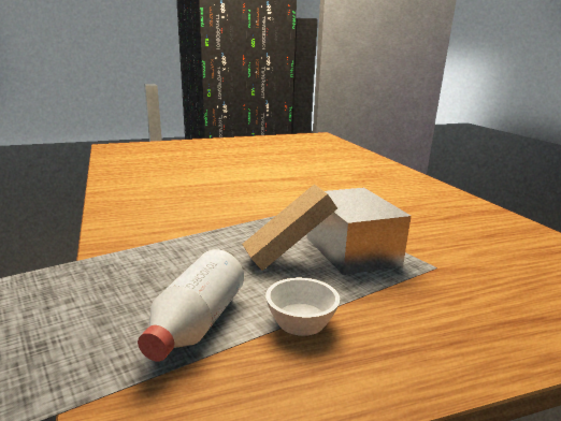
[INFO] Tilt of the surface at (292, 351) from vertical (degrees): 90
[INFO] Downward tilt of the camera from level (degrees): 21
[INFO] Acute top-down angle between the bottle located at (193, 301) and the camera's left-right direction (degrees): 73
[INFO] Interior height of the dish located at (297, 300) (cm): 2.6
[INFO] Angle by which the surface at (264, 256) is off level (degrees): 90
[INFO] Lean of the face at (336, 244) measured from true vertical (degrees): 0
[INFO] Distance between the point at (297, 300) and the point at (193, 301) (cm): 13.5
